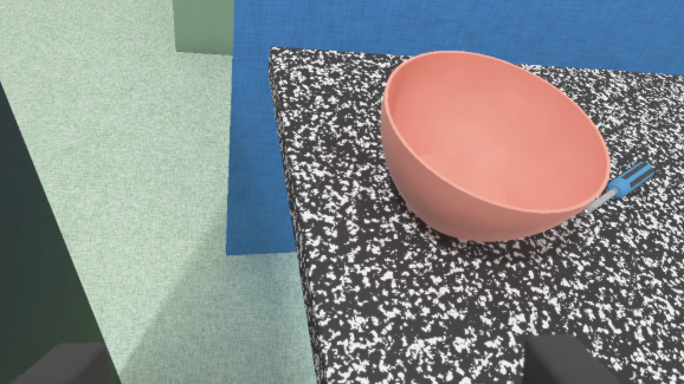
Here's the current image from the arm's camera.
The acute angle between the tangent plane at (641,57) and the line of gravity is 0°.
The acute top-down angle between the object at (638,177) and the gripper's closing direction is 37°.
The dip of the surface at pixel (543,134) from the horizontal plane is 69°.
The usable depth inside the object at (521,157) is 7.2 cm.
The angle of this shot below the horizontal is 47°.
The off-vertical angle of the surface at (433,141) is 38°.
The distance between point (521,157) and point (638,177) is 11.8 cm.
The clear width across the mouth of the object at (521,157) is 14.8 cm.
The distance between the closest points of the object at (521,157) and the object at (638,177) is 4.8 cm.
